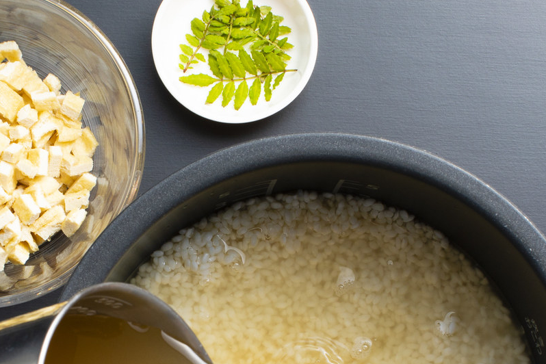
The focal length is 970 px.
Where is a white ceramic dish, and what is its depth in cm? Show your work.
Pixel: (200, 1)
Edge pixels: (152, 35), (316, 33)
Size in the image = sqrt((316 - 152)^2 + (35 - 33)^2) = 164 px
True size ≈ 7.8 cm
Distance = focal length * true size / size in the image = 970 * 7.8 / 164 = 46.1 cm
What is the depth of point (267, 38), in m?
0.46
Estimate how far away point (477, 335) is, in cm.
41.3
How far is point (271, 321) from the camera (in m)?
0.41
